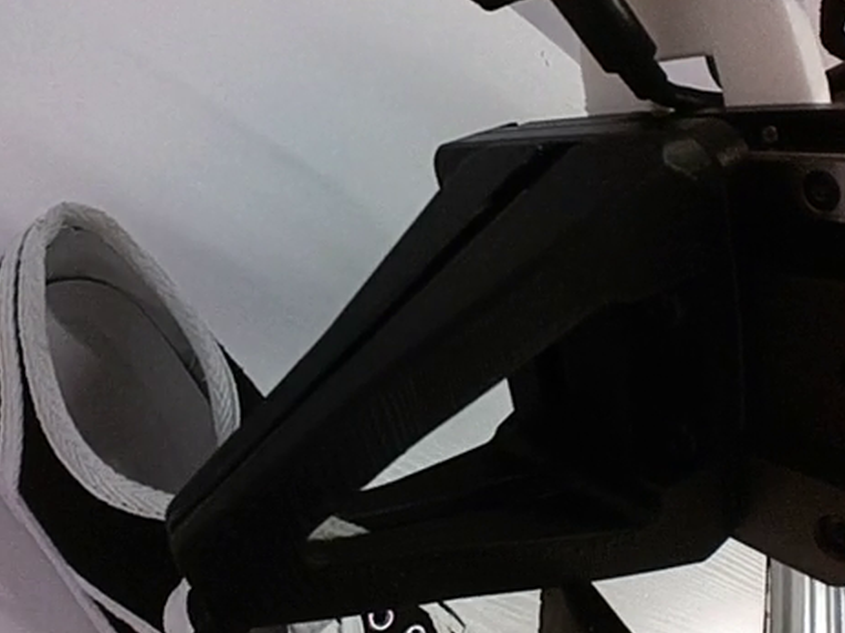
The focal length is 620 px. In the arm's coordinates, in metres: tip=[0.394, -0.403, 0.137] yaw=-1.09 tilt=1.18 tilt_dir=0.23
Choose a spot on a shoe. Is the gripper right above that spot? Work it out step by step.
Shoe: pixel (95, 391)
Where the gripper would land: (415, 597)
Error right in the image: about -0.058 m
Error up in the image: about 0.069 m
Image right, in the arm's axes = (cos(yaw), sin(yaw)) = (cos(-1.09), sin(-1.09)) = (0.462, -0.887)
Image up, in the arm's axes = (-sin(yaw), cos(yaw)) = (0.887, 0.462)
Move = error right * image right + error up * image up = -0.058 * (0.462, -0.887) + 0.069 * (0.887, 0.462) = (0.034, 0.083) m
Goal = tip + move = (0.394, -0.403) + (0.034, 0.083) = (0.428, -0.320) m
Length of the move = sqrt(0.034^2 + 0.083^2) = 0.090 m
Lined up (within 0.02 m)? 0.090 >= 0.02, so no
